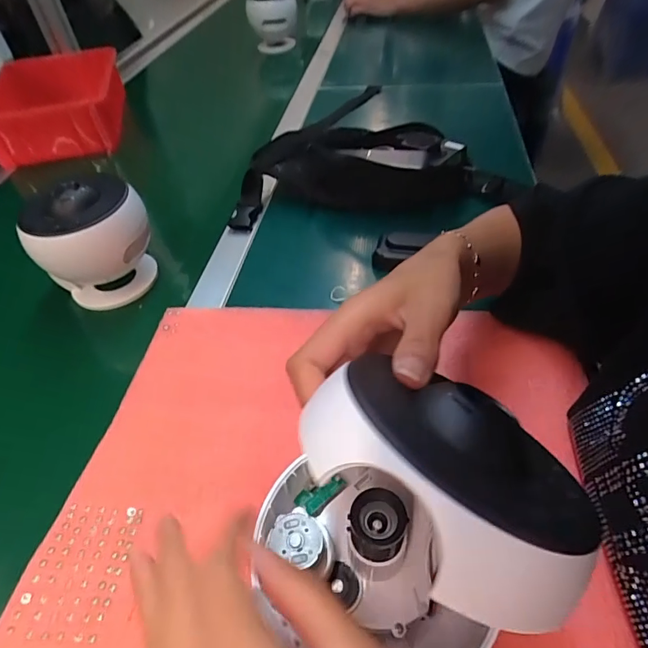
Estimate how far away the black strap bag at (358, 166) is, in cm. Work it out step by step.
Edge pixels: (230, 216), (524, 186)
Actual size ≈ 38.2 cm
Size in pixels = sqrt((524 - 230)^2 + (216 - 186)^2) = 296 px
Focal length ≈ 440 px
Depth = focal length * actual size / size in pixels = 440 * 38.2 / 296 = 56.8 cm
